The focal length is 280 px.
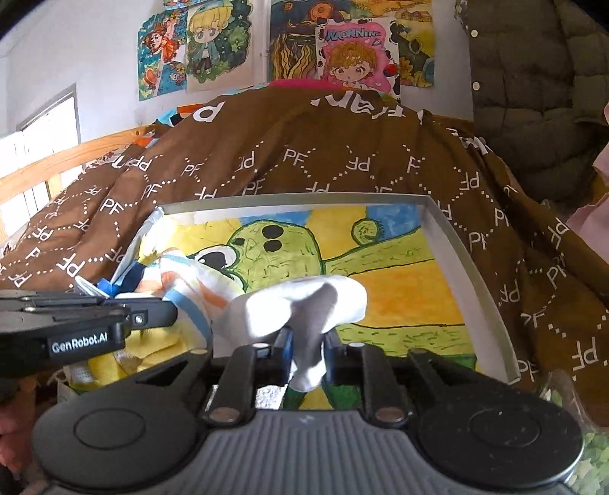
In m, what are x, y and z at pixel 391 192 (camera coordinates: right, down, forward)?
(0.112, -0.098, 0.359)

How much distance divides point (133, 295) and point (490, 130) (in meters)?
0.651

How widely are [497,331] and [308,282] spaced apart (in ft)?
0.556

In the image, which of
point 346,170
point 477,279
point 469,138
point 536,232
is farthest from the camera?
point 469,138

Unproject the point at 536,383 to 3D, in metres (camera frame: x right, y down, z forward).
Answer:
(0.199, 0.103, 0.169)

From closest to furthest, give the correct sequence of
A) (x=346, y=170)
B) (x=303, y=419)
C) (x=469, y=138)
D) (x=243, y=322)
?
(x=303, y=419) < (x=243, y=322) < (x=346, y=170) < (x=469, y=138)

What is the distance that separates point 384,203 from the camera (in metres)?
0.350

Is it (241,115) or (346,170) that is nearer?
(346,170)

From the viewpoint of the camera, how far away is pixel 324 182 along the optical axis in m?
0.377

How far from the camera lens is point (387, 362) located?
8.1 centimetres

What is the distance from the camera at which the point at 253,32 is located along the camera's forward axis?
2.291ft

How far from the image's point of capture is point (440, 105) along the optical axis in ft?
2.384

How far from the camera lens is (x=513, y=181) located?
14.04 inches

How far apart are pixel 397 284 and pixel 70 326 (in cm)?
27.1

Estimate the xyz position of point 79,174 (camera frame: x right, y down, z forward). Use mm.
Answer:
(-549, -219, 488)

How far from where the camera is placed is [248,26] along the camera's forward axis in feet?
2.251

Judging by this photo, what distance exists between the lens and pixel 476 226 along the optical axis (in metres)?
0.320

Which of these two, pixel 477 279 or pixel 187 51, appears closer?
pixel 477 279

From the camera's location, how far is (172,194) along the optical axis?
1.248ft

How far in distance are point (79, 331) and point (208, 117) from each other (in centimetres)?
50.9

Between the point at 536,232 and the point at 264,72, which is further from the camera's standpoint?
the point at 264,72

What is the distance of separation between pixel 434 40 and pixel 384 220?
774 millimetres

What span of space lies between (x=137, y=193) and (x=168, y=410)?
423 millimetres
